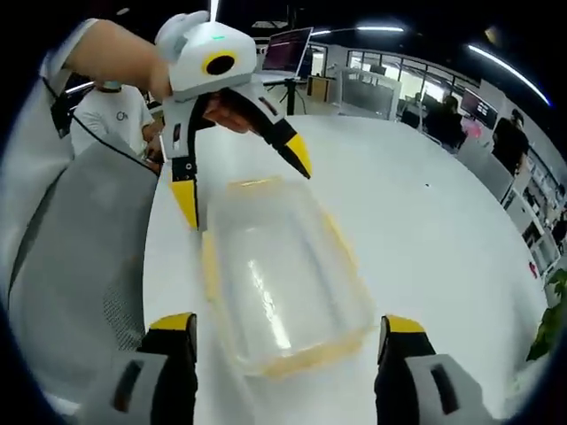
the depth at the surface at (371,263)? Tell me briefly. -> Approximately 21.8 centimetres.
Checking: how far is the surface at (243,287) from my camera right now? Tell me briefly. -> 19.4 centimetres.
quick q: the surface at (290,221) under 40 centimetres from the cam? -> Yes.
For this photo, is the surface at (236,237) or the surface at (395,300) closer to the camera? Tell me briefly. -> The surface at (395,300) is nearer the lens.
